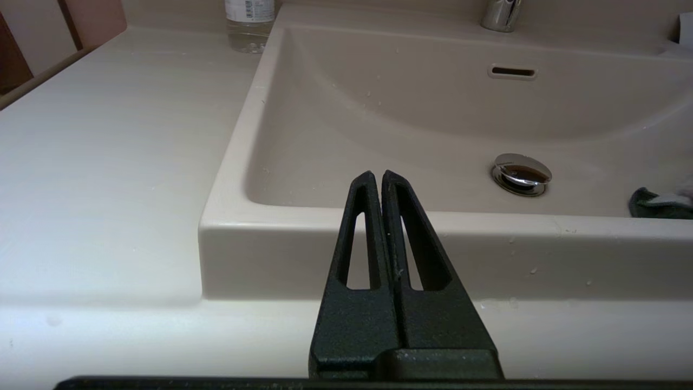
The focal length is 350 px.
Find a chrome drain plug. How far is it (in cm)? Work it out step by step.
Pixel: (521, 174)
Edges: (493, 165), (546, 184)
Size in the image = √((546 − 493)² + (184 − 165)²) = 56 px
Physical size ≈ 6.4 cm
Depth = focal length × physical size ÷ size in the image = 350 × 6.4 ÷ 56 = 40.0 cm
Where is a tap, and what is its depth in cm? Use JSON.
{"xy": [499, 19], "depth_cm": 49.7}
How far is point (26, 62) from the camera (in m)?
0.562
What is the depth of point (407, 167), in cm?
42.8
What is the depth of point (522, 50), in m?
0.462
